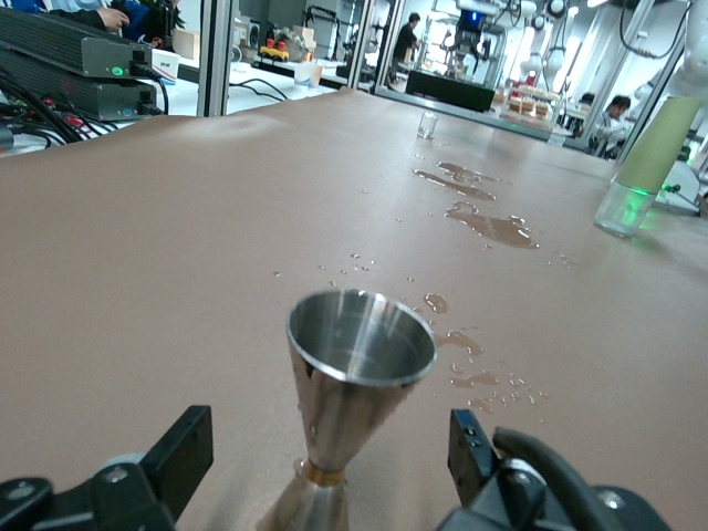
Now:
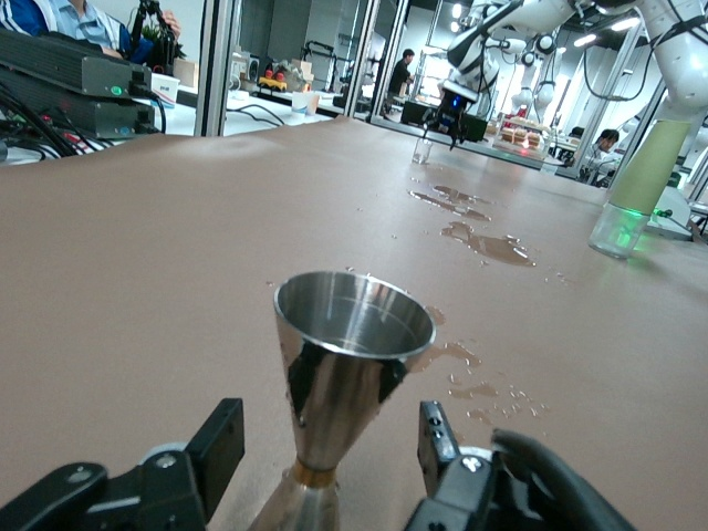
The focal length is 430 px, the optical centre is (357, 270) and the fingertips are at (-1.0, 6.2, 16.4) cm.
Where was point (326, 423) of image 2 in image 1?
[335, 434]
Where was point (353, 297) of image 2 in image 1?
[360, 312]
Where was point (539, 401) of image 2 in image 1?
[537, 388]
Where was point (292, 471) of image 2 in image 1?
[304, 470]
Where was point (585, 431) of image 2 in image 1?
[581, 418]
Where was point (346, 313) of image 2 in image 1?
[354, 328]
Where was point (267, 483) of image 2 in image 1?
[280, 474]
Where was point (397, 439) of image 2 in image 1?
[400, 428]
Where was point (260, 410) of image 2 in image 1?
[271, 403]
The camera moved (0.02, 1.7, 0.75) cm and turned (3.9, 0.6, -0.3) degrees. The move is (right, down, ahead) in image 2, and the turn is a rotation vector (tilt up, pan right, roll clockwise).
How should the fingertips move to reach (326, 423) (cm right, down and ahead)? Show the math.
Same point in image 1: (335, 434)
Lens distortion: small
With the camera's turn undone = (335, 434) rotated by (-3.9, -0.6, 0.3) degrees = (329, 468)
Disparity in y = 468 - 423 = 45 px
Pixels from centre = 468 - 270 = 198 px
Depth = (focal length × move down - pixels from centre × move ahead) / disparity = (430 × 1.7 - 198 × 0.75) / 45 = (731 - 148.5) / 45 = 582.5 / 45 = 12.9 cm
Right of the camera = (x - centre x) × depth / focal length = (326 - 357) × 12.9 / 430 = -0.9 cm
Down from the camera = (y - centre y) × depth / focal length = (423 - 270) × 12.9 / 430 = 4.6 cm
Offset = (right, down, depth) - fingertips = (-0.9, 4.6, 12.9) - (-1.0, 6.2, 16.4) = (0.1, -1.6, -3.5) cm
If I closed now, would that point be between the fingertips? no
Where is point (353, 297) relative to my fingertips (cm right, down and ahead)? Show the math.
Same point in image 1: (360, 312)
Lens distortion: small
With the camera's turn undone = (360, 312) rotated by (-3.9, -0.6, 0.3) degrees = (355, 342)
Disparity in y = 342 - 297 = 45 px
Pixels from centre = 342 - 270 = 72 px
Depth = (focal length × move down - pixels from centre × move ahead) / disparity = (430 × 1.7 - 72 × 0.75) / 45 = (731 - 54) / 45 = 677 / 45 = 15.0 cm
Right of the camera = (x - centre x) × depth / focal length = (353 - 357) × 15.0 / 430 = -0.1 cm
Down from the camera = (y - centre y) × depth / focal length = (297 - 270) × 15.0 / 430 = 0.9 cm
Offset = (right, down, depth) - fingertips = (-0.1, 0.9, 15.0) - (-1.0, 6.2, 16.4) = (0.9, -5.3, -1.4) cm
If I closed now, would that point be between the fingertips? no
